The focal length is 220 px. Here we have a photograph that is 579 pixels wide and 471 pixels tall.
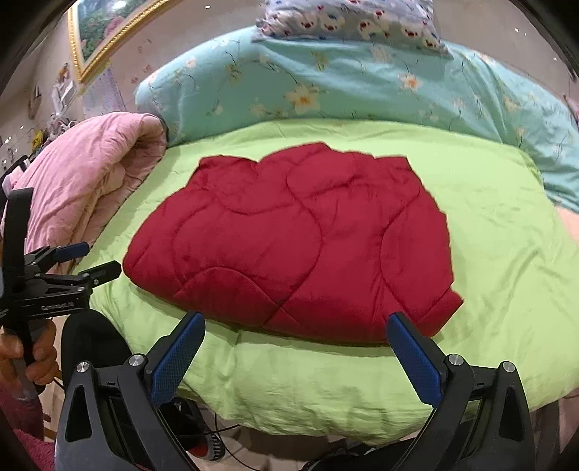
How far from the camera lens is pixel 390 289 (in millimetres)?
191

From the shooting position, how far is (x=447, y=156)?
436 mm

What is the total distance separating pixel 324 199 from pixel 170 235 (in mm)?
220

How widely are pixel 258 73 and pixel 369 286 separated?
643mm

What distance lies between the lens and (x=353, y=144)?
0.54 meters

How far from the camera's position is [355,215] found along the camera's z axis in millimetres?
237

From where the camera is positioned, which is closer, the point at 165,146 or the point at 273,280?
the point at 273,280

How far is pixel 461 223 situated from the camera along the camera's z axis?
0.30 m

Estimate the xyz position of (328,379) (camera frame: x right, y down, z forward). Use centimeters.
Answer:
(3.6, 13.6, 20.0)

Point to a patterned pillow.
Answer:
(347, 18)

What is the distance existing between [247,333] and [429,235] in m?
0.24

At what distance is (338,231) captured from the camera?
0.23 m

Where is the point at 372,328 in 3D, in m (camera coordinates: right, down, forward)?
(0.073, 0.074, 0.186)

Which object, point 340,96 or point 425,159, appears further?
point 340,96

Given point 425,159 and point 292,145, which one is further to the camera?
point 292,145

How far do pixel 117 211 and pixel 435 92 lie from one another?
1070 mm

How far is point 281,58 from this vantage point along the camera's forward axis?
1.518ft

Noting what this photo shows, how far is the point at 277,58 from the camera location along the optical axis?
0.46 m
